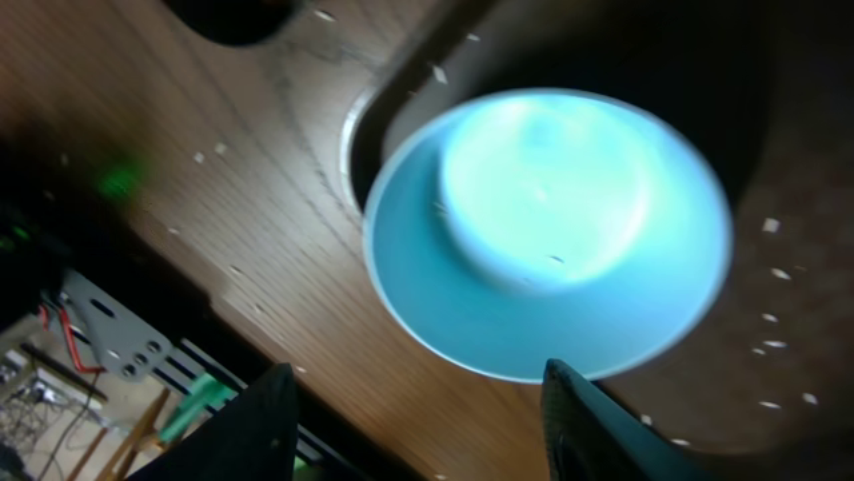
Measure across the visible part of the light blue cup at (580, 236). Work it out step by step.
Actual size ≈ 12.5 cm
Edge pixels: (364, 236), (731, 236)
Size in the image = 731 − 364 = 367 px
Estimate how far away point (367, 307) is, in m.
0.252
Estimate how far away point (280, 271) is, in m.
0.251
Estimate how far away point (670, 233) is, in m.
0.167
